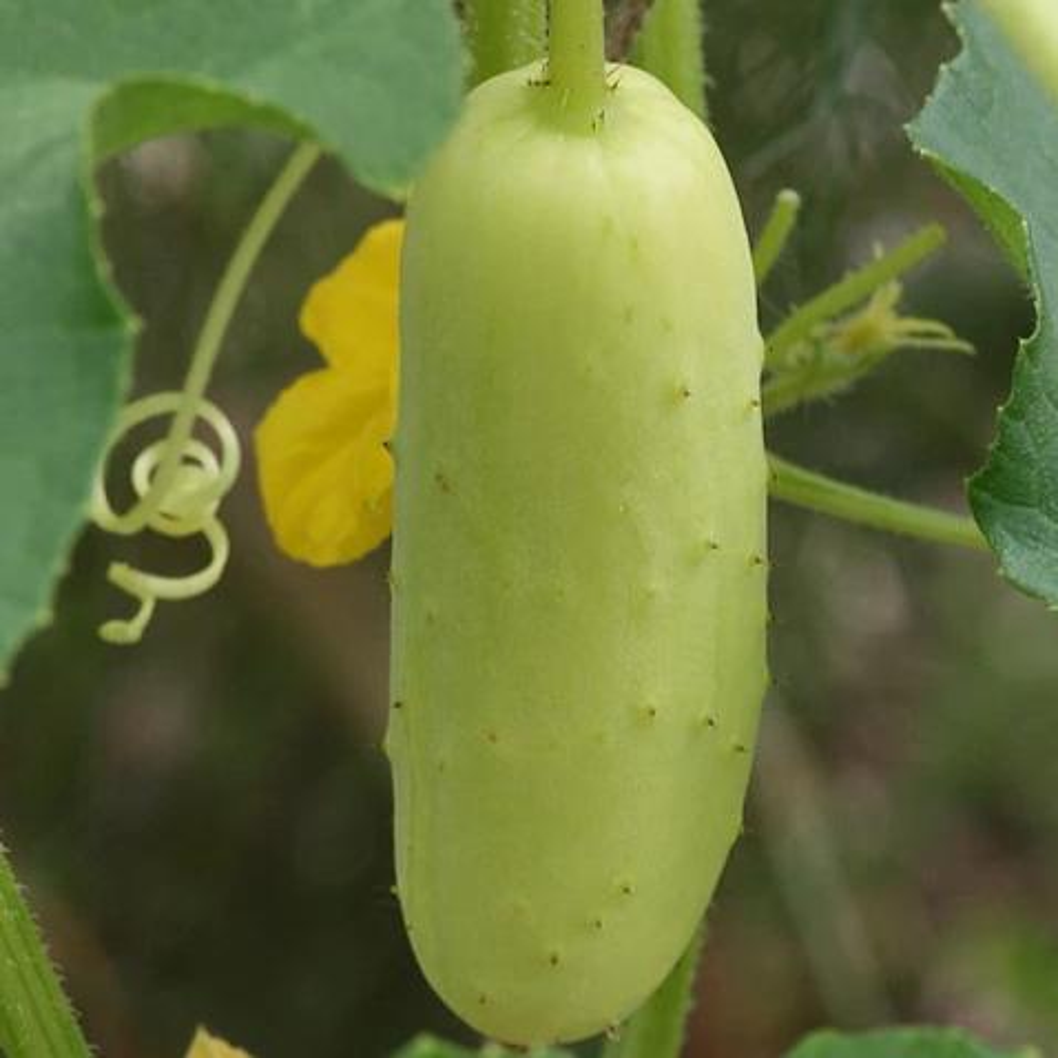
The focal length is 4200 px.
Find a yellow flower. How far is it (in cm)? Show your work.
Position in the image: (337, 415)
Edges: (315, 565), (377, 224)
Size in the image = sqrt((377 - 315)^2 + (565 - 224)^2) = 347 px
Real size: about 4.4 cm
Depth = focal length * real size / size in the image = 4200 * 4.4 / 347 = 53.3 cm
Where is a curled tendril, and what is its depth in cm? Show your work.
Position in the image: (169, 503)
Edges: (138, 640), (187, 397)
Size in the image = sqrt((187 - 138)^2 + (640 - 397)^2) = 248 px
Real size: about 2.9 cm
Depth = focal length * real size / size in the image = 4200 * 2.9 / 248 = 49.1 cm
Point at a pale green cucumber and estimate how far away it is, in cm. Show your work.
Position in the image: (574, 554)
Edges: (554, 1039), (614, 69)
Size in the image = sqrt((614 - 554)^2 + (1039 - 69)^2) = 972 px
Real size: about 10.1 cm
Depth = focal length * real size / size in the image = 4200 * 10.1 / 972 = 43.6 cm
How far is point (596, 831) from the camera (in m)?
0.446
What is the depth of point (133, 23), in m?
0.413
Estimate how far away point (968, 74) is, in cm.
47.9
